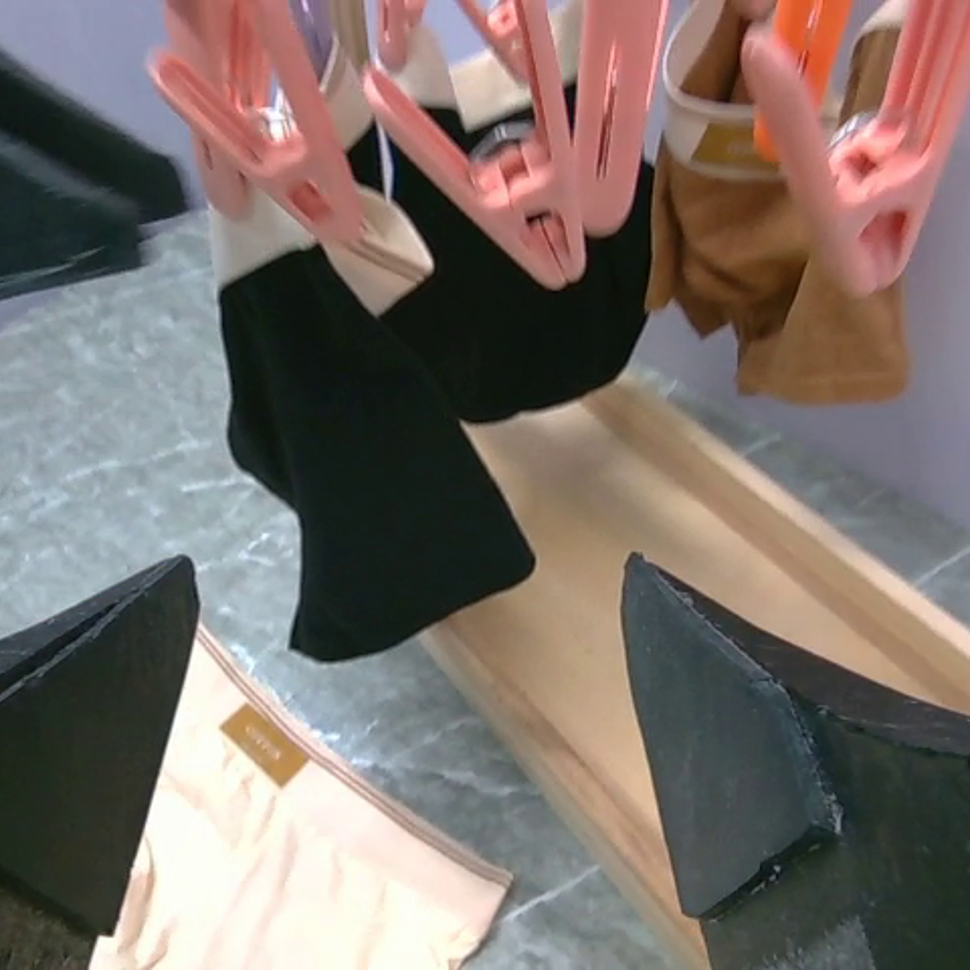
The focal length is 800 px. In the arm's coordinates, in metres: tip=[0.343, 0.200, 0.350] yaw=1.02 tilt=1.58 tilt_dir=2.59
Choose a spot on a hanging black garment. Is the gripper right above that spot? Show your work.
Hanging black garment: pixel (376, 465)
Where the gripper would land: (475, 942)
Error right in the picture ≈ -0.026 m
Error up in the picture ≈ 0.124 m
Picture right, in the arm's axes = (cos(yaw), sin(yaw)) = (cos(1.02), sin(1.02)) = (0.523, 0.852)
Picture up, in the arm's axes = (-sin(yaw), cos(yaw)) = (-0.852, 0.523)
Move = error right × picture right + error up × picture up = -0.026 × (0.523, 0.852) + 0.124 × (-0.852, 0.523) = (-0.119, 0.043) m
Target = tip + move = (0.343, 0.200) + (-0.119, 0.043) = (0.224, 0.243) m
Length of the move = √((-0.119)² + 0.043²) = 0.127 m
Lined up (within 0.02 m)? 0.127 ≥ 0.02, so no
